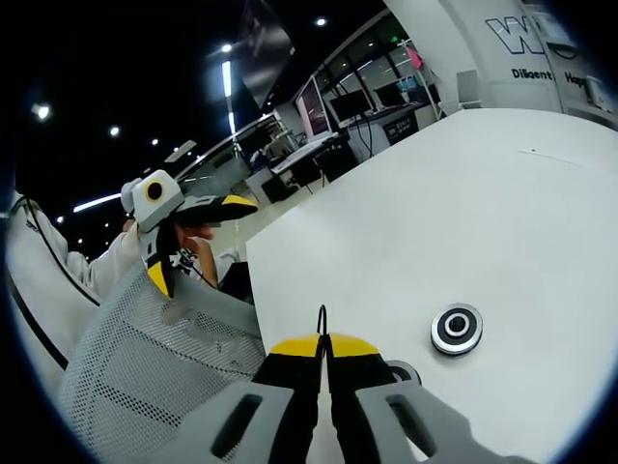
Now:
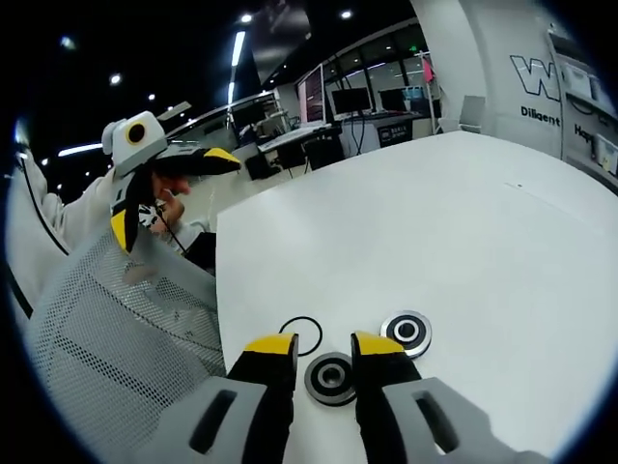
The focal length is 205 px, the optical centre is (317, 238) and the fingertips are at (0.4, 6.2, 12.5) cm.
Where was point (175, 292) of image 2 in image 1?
[215, 325]
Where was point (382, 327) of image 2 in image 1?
[433, 324]
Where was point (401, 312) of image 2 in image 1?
[450, 306]
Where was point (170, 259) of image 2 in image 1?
[204, 294]
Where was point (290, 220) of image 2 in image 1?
[318, 236]
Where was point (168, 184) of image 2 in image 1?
[191, 232]
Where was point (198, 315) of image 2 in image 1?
[242, 345]
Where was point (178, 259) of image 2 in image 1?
[212, 293]
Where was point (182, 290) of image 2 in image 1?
[221, 323]
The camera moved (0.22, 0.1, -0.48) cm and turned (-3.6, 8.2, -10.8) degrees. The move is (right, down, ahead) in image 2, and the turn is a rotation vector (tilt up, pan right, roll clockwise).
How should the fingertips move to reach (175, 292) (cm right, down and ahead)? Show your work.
Same point in image 1: (215, 325)
Lens distortion: too large to triangulate
Estimated depth ≈ 22.9 cm
Right of the camera ≈ -19.8 cm
Down from the camera ≈ 7.6 cm
Offset = (right, down, depth) − fingertips = (-19.8, 7.6, 22.9) − (0.4, 6.2, 12.5) = (-20.2, 1.4, 10.4) cm
Between the fingers? no
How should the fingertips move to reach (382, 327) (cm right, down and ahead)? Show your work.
Same point in image 1: (433, 324)
Lens distortion: too large to triangulate
Estimated depth ≈ 14.4 cm
Right of the camera ≈ 5.1 cm
Down from the camera ≈ 7.0 cm
Offset = (right, down, depth) − fingertips = (5.1, 7.0, 14.4) − (0.4, 6.2, 12.5) = (4.7, 0.8, 1.9) cm
Between the fingers? no
